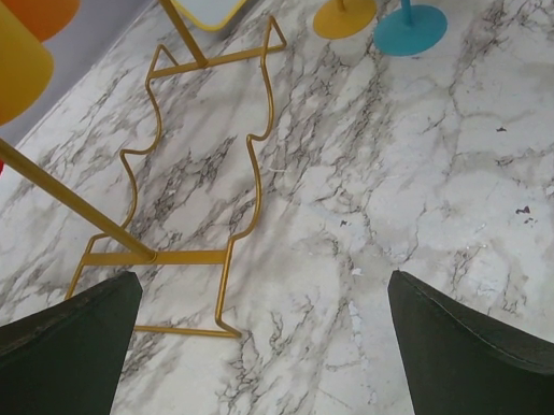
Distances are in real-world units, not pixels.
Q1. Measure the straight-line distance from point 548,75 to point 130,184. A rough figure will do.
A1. About 43 centimetres.

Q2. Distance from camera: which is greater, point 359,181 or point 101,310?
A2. Looks like point 359,181.

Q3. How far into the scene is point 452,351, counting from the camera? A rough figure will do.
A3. It's roughly 9 centimetres from the lens.

